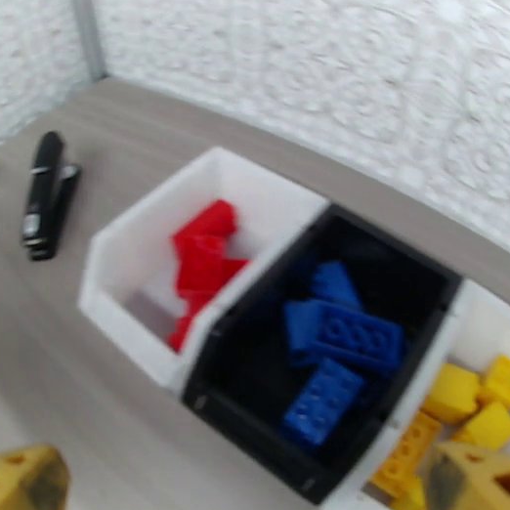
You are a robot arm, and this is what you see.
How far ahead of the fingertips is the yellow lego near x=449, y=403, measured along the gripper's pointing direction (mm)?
127
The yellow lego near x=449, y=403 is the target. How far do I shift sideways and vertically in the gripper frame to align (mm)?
right: 141; down: 114
